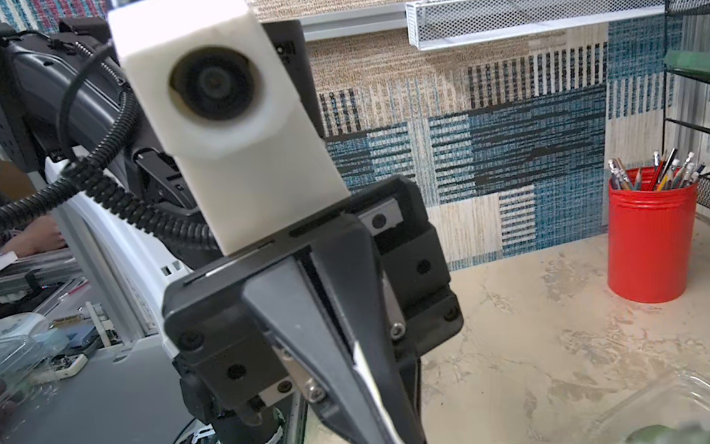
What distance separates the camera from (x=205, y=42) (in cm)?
12.5

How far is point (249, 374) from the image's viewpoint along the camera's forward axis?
0.18 meters

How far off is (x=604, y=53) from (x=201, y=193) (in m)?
0.74

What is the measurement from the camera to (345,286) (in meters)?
0.15

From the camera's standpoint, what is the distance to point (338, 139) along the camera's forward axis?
0.72 meters

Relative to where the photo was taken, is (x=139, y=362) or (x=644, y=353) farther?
(x=139, y=362)

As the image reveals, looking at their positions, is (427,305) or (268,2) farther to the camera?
(268,2)

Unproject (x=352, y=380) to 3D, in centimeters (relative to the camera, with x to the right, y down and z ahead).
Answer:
(0.0, 4.5, 12.7)

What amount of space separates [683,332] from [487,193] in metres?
0.38

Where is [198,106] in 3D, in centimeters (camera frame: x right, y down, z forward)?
(-4.2, -3.0, 13.6)

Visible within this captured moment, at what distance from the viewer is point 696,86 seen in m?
0.65

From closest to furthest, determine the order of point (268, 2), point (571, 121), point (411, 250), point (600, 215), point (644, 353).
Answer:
point (411, 250) < point (644, 353) < point (268, 2) < point (571, 121) < point (600, 215)

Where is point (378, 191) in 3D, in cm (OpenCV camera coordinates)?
(1.2, -1.2, 18.8)

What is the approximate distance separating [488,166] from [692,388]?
1.486 feet

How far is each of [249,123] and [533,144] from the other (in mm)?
680

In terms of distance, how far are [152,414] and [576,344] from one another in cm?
56.5

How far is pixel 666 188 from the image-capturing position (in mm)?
470

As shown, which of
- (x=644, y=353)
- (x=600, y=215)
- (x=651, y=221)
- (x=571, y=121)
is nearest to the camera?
(x=644, y=353)

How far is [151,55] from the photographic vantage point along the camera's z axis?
0.12 m

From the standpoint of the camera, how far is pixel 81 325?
835mm

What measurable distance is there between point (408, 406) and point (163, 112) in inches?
4.00

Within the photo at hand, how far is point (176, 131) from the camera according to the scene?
0.442 ft

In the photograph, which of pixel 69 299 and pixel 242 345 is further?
pixel 69 299
